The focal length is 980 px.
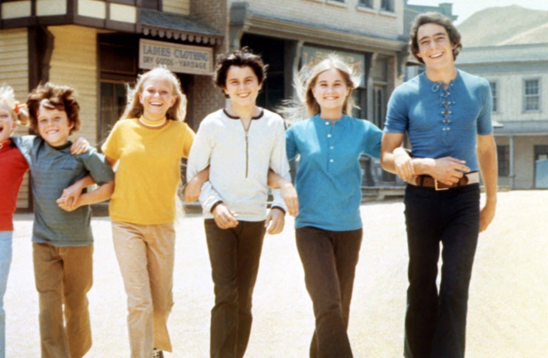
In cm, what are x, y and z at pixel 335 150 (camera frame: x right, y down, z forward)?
(34, -16, 545)

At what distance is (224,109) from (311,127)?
520 mm

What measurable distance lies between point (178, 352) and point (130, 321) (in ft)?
4.06

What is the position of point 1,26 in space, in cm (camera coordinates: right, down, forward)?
(-525, -294, 1863)

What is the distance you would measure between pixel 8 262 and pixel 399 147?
7.71ft

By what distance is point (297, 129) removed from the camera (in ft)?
18.5

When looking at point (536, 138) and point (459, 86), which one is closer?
point (459, 86)

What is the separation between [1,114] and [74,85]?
13.8 m

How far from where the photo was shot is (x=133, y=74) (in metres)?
20.3

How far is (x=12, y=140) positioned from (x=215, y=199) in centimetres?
138

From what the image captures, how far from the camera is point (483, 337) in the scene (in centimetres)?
721

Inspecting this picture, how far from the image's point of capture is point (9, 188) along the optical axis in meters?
5.64

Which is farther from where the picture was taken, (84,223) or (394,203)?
(394,203)

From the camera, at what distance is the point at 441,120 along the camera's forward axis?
5.43 m

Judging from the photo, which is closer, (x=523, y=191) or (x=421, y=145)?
(x=421, y=145)

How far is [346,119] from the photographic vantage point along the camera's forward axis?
18.4ft

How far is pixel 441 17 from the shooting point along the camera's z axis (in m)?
5.64

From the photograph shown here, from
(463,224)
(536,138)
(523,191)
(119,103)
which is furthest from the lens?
(536,138)

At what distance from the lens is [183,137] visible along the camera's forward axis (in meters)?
5.76

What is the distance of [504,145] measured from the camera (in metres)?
49.0

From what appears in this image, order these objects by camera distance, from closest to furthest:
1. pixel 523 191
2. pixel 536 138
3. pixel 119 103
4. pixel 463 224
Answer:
pixel 463 224 < pixel 119 103 < pixel 523 191 < pixel 536 138

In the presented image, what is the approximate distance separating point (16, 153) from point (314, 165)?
5.80 feet

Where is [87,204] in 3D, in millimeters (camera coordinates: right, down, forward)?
(-1076, 144, 5590)
